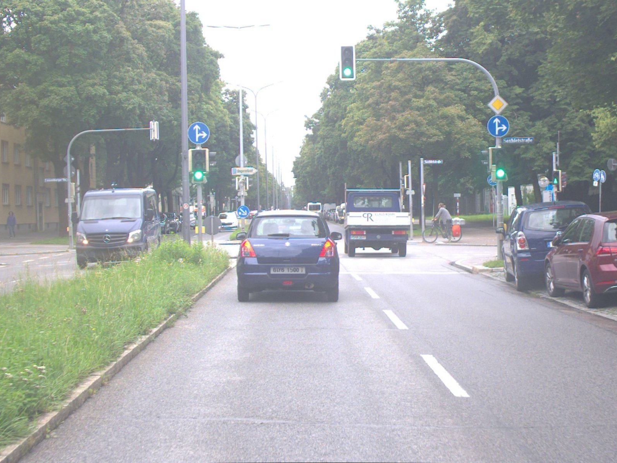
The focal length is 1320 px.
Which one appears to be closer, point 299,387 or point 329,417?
point 329,417

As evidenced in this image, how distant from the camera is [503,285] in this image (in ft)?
86.2

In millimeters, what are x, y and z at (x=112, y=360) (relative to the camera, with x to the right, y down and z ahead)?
(-1730, 1130, 11662)

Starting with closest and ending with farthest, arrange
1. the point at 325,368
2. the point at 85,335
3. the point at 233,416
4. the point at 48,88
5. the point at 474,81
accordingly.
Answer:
the point at 233,416
the point at 85,335
the point at 325,368
the point at 48,88
the point at 474,81

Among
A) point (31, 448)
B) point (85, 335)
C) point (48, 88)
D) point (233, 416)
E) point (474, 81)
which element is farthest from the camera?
point (474, 81)

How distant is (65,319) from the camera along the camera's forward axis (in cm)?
1248

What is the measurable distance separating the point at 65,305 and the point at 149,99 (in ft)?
183

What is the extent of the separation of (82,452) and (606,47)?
61.7 ft

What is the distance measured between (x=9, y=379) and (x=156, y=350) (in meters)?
5.63

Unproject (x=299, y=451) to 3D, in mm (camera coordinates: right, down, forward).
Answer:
(-54, 1373, 8313)

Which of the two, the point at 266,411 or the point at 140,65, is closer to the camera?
the point at 266,411

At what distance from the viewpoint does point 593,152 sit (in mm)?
72131

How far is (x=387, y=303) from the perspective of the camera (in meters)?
20.9

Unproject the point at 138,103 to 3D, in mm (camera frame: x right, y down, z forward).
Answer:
(-8805, -6580, 68307)

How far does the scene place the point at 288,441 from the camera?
867 cm

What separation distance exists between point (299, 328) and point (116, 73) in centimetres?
5451

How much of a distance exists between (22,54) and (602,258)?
172 ft

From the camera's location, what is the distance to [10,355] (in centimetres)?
954

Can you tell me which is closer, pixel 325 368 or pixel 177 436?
pixel 177 436

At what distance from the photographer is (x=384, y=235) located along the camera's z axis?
4146 centimetres

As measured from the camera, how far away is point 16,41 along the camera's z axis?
225ft

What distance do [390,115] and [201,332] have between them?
56.1 metres

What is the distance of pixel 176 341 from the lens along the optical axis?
15.1 m
